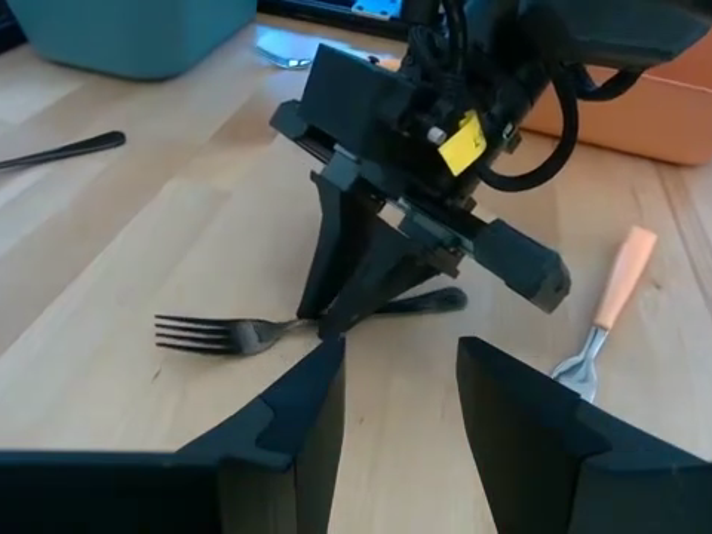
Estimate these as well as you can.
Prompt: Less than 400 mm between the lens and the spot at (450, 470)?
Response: Yep.

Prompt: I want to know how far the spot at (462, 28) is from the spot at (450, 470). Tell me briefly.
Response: The spot at (450, 470) lies at a distance from the spot at (462, 28) of about 187 mm.

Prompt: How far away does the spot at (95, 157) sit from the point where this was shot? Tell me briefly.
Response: Seen from the camera, the spot at (95, 157) lies at a depth of 352 mm.

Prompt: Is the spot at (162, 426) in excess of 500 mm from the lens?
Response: Nope.

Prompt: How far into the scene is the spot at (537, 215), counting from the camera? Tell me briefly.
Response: The distance from the camera to the spot at (537, 215) is 363 mm.

